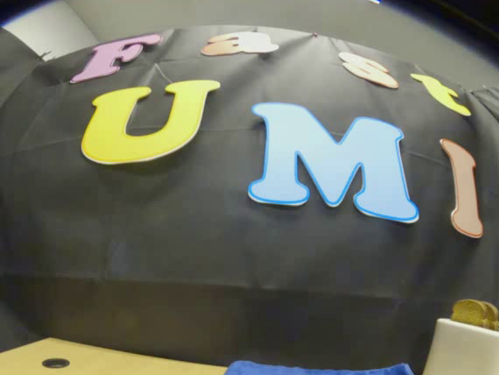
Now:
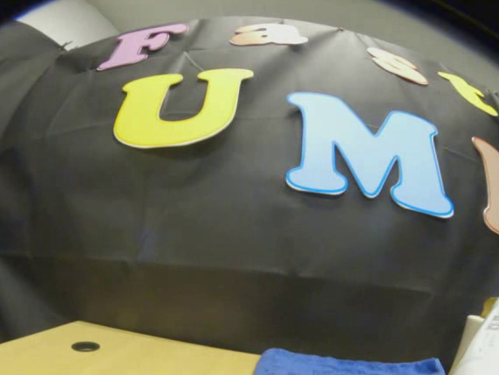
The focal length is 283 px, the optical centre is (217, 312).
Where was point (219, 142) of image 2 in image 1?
[184, 155]
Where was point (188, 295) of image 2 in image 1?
[154, 310]
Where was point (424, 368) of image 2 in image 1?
[393, 374]
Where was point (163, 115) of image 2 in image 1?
[129, 130]
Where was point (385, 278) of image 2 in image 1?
[350, 286]
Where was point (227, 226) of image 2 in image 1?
[190, 241]
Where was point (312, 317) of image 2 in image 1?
[277, 328]
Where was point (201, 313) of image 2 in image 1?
[168, 327]
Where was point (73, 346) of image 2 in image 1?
[44, 363]
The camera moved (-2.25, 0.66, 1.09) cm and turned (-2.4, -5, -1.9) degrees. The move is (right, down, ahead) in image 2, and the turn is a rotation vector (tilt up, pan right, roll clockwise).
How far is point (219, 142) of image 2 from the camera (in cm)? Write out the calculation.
In image 1: (184, 155)
Lens distortion: too large to triangulate
Depth by eye ≈ 57.4 cm
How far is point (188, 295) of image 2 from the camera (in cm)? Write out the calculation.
In image 1: (154, 310)
Lens distortion: small
Corrected for the turn = (154, 310) rotated by (2.4, 5, 1.9) degrees = (180, 297)
Parallax in x = 180 − 188 = -8 px, too small to triangulate
Depth by eye ≈ 65.4 cm
